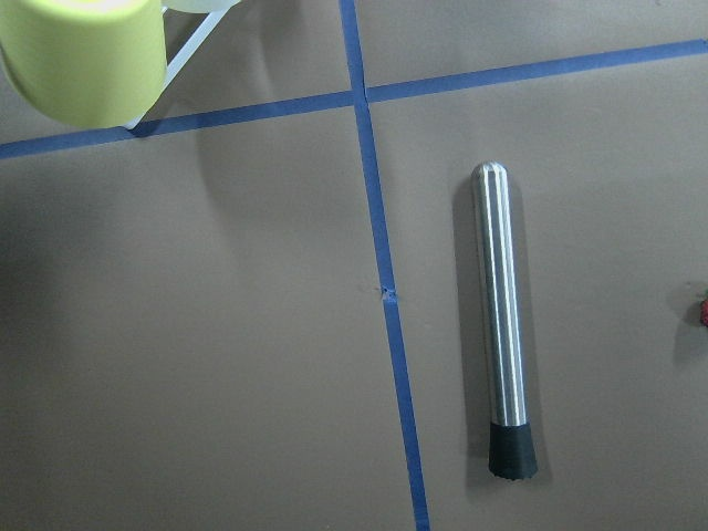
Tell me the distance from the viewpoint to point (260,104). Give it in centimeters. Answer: 34.2 cm or so.
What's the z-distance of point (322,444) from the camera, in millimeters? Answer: Around 361 mm.
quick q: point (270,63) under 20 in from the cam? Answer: yes
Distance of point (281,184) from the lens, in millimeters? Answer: That's 346 mm.
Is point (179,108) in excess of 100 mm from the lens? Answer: yes
